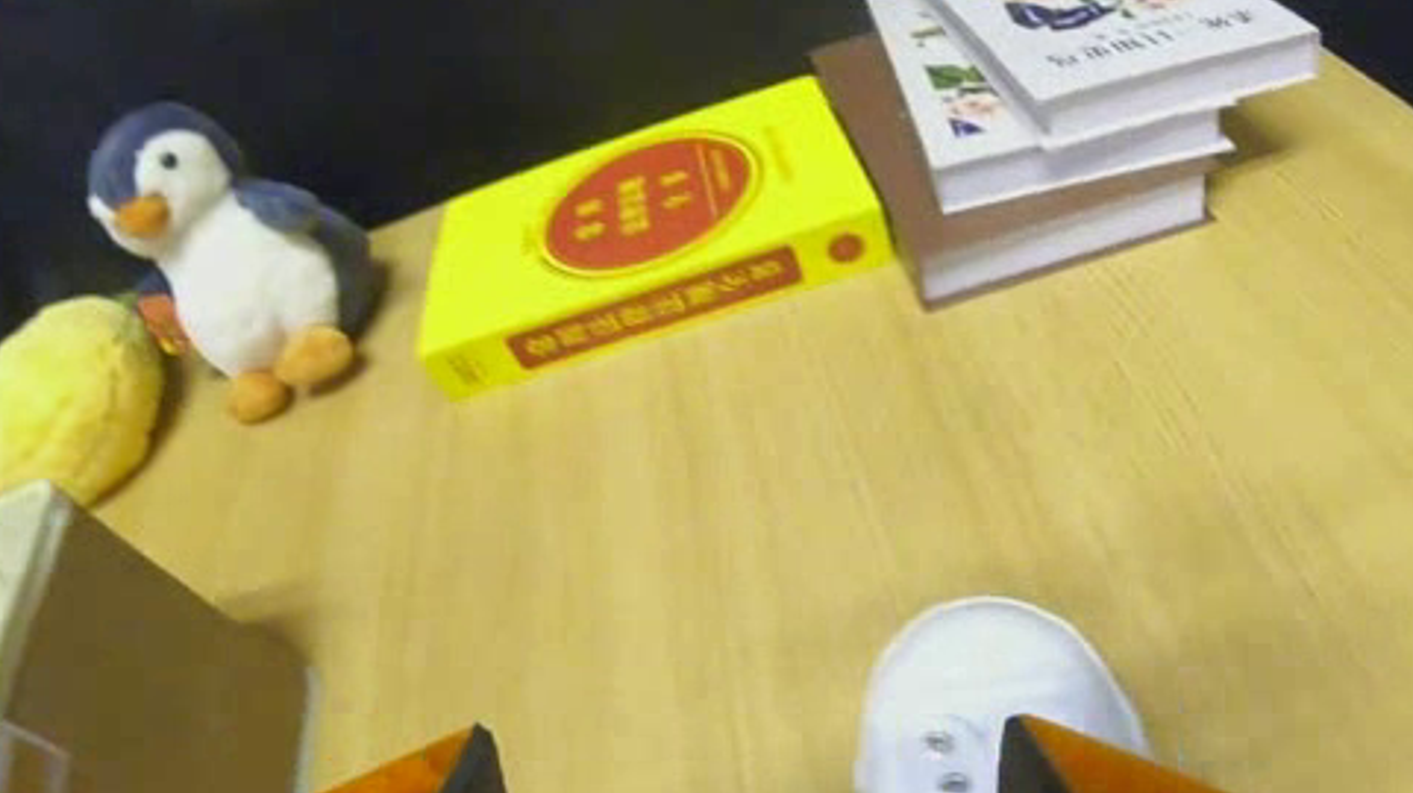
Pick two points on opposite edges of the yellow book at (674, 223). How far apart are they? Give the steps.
Real size: about 25.8 cm
Edges: (423, 304), (860, 165)
Size in the image = sqrt((860 - 423)^2 + (304 - 165)^2) = 459 px
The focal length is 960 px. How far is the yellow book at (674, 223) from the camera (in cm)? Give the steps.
Distance = focal length * real size / size in the image = 960 * 25.8 / 459 = 54.0 cm
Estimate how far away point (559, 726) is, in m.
0.33
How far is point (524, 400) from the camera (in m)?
0.50
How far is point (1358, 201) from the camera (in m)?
0.42
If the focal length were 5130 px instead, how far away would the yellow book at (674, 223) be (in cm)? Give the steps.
Distance = focal length * real size / size in the image = 5130 * 25.8 / 459 = 288.4 cm
